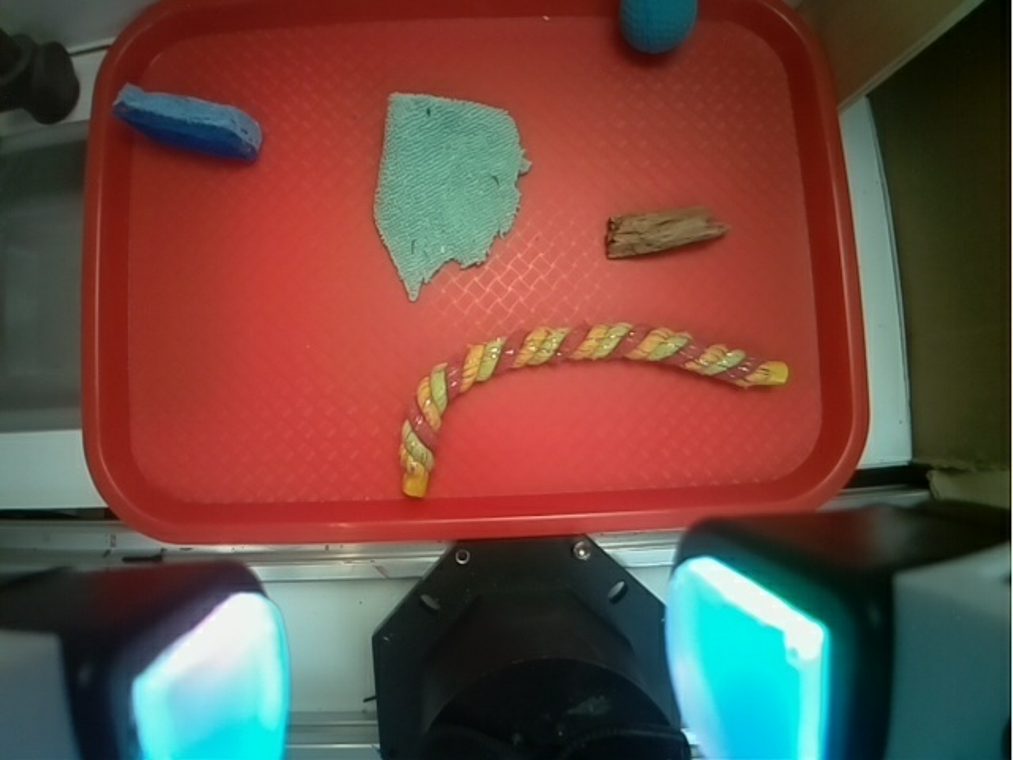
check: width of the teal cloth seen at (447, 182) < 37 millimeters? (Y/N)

N

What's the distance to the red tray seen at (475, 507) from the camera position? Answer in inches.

10.2 inches

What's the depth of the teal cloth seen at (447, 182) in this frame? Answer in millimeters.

269 millimeters

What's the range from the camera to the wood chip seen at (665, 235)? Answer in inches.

10.5 inches

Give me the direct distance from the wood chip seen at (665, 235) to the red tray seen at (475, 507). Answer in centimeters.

17.0 centimeters

